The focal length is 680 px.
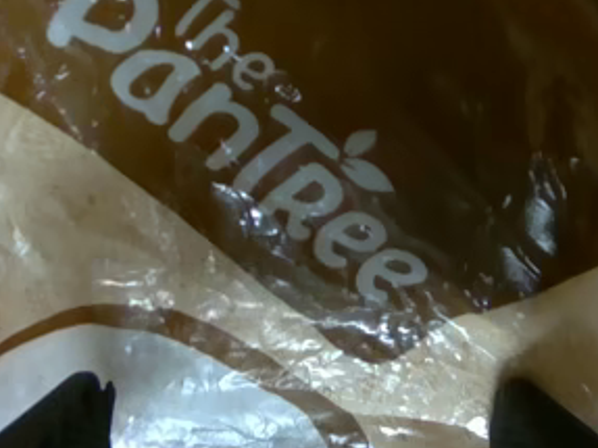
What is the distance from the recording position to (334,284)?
91 millimetres

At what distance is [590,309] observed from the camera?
0.284 ft

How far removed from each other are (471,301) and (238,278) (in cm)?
3.1

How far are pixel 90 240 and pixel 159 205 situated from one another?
11 mm

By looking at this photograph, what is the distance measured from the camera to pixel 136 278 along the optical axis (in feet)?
0.313

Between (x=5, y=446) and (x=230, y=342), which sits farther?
(x=230, y=342)

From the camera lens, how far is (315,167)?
8.4cm

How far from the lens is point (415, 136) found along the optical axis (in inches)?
3.15

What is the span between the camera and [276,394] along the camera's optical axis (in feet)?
0.327

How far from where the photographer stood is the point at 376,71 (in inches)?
3.04

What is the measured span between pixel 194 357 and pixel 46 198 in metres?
0.030

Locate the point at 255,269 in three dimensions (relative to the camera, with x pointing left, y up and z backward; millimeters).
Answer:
(6, -6, -92)

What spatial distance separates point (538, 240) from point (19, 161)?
68 mm

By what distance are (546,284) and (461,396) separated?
2.1cm

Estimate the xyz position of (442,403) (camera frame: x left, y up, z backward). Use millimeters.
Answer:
(-20, -25, -97)

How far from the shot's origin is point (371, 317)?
3.64 inches

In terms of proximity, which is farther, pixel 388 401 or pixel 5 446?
pixel 388 401

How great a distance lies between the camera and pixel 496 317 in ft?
0.294

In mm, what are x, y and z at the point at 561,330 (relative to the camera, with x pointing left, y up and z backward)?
(-34, -14, -89)

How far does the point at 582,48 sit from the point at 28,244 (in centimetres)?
7.5

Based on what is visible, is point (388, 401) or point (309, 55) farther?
point (388, 401)
